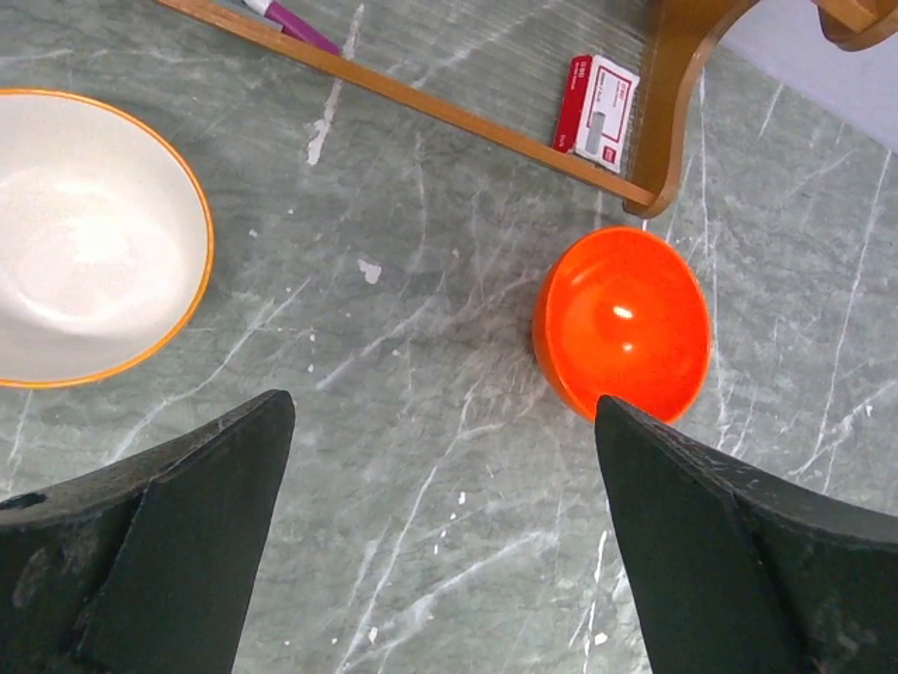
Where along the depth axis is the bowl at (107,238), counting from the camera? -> 0.241 m.
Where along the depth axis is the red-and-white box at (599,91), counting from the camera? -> 0.345 m.
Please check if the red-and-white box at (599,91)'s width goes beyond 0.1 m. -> No.
